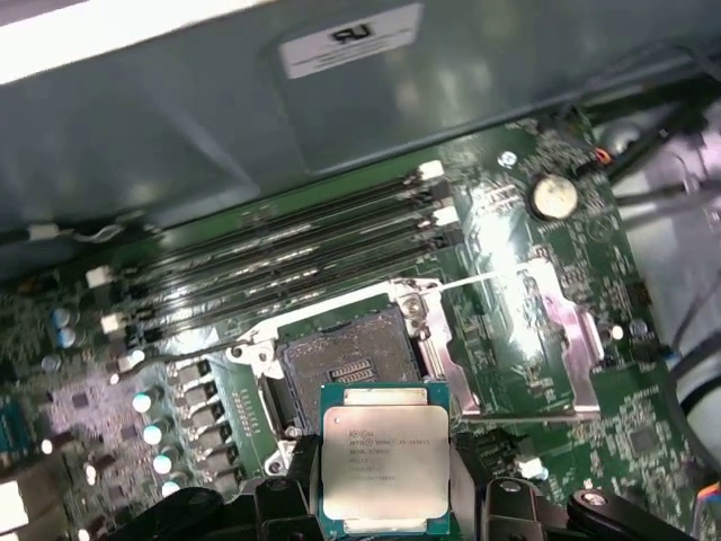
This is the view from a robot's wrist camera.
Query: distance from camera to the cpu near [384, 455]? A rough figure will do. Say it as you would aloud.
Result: Six inches
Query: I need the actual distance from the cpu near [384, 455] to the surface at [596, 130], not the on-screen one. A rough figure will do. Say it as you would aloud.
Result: Eight inches
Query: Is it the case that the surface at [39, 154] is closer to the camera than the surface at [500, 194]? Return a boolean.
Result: True
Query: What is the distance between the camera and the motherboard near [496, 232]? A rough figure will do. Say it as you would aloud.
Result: Eight inches
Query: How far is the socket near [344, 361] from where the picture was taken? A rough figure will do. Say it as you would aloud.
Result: Eight inches
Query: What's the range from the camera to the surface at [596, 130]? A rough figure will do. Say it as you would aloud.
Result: Nine inches
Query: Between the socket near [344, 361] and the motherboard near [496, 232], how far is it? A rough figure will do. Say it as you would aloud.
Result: Four inches
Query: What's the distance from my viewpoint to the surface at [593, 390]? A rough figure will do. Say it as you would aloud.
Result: Eight inches
